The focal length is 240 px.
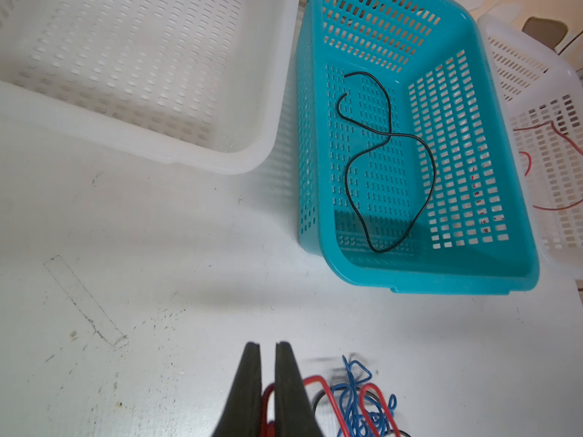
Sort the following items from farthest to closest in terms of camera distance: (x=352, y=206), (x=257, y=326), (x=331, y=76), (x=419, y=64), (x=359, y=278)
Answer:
(x=419, y=64) > (x=331, y=76) > (x=352, y=206) > (x=257, y=326) > (x=359, y=278)

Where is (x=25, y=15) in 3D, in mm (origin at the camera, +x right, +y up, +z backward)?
(-250, 179, -205)

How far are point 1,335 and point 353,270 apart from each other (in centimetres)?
25.9

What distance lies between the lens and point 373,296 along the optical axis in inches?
12.12

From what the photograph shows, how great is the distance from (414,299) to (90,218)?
1.228 feet

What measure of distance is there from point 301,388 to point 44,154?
26.9cm

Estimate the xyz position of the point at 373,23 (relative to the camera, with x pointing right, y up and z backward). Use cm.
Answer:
(11.0, 25.1, -34.7)

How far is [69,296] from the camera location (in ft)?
0.59

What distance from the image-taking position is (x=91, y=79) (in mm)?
221

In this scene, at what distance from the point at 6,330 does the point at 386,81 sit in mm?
526

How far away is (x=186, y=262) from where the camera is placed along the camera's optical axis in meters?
0.22

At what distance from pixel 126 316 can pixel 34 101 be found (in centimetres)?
15.7

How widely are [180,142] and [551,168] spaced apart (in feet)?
2.04

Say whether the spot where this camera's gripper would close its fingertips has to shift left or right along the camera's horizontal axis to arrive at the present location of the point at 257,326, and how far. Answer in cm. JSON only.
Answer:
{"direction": "left", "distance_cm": 2.5}

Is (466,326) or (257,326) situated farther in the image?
(466,326)

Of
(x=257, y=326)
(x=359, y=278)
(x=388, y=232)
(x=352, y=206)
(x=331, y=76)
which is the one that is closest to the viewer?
(x=359, y=278)

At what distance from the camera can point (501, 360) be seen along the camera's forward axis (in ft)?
1.24

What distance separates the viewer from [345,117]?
350 mm

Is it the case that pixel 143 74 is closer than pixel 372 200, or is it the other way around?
pixel 143 74

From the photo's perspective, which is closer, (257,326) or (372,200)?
(257,326)

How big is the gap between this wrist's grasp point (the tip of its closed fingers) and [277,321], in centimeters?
16.1

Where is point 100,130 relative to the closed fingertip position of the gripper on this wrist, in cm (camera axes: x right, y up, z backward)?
(-9.8, 9.7, -3.2)

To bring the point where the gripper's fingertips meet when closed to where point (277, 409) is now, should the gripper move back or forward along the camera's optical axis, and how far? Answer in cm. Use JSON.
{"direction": "back", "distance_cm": 3.0}

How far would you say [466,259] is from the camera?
1.040 ft

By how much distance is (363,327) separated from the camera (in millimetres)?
292

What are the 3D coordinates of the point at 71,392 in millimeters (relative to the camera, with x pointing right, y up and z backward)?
(-166, -122, -168)

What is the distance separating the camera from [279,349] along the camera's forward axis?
8.9cm
